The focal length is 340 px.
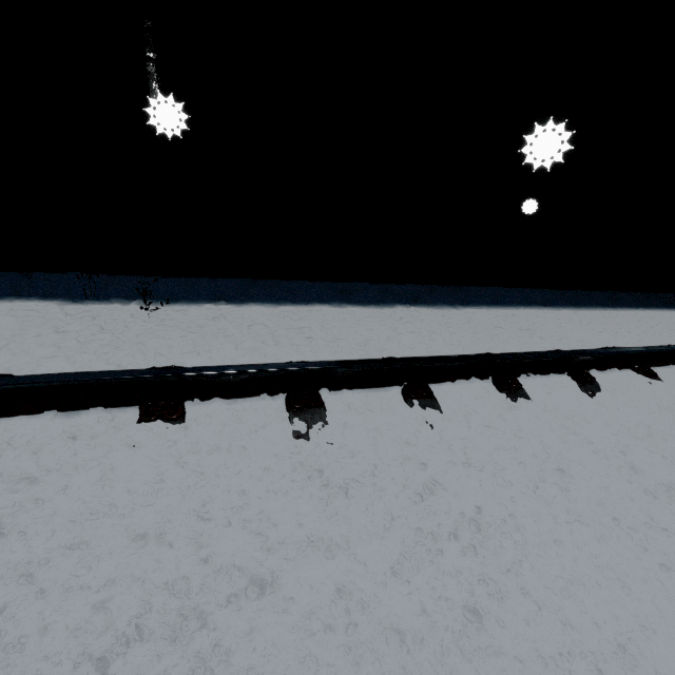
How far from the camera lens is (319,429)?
208cm

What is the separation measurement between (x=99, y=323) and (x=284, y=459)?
1769 mm

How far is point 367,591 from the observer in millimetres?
1457

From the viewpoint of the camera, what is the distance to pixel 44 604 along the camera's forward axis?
1.23 metres

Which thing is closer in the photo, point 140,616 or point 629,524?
point 140,616

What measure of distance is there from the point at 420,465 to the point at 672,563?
1.39m

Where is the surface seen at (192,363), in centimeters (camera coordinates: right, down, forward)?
(-98, 17, 228)

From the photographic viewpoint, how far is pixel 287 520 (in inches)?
64.5

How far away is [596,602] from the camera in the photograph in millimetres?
1580

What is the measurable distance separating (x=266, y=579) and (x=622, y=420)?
291cm

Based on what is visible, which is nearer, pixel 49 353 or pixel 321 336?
pixel 49 353

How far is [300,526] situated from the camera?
63.6 inches

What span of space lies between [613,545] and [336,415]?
5.42 feet

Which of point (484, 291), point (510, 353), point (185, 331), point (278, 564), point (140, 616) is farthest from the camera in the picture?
point (484, 291)

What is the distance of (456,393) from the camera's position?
2555mm

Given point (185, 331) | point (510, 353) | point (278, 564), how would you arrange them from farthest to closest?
point (510, 353) → point (185, 331) → point (278, 564)

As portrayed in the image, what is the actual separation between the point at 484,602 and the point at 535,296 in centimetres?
417

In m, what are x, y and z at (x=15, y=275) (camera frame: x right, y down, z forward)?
(-2.80, -0.54, 2.93)

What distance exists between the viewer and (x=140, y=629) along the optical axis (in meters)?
1.23

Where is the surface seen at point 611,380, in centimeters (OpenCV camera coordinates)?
(252, 39, 311)

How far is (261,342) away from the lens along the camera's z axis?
103 inches

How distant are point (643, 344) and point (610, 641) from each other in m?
3.48

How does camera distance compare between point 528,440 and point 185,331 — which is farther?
point 185,331
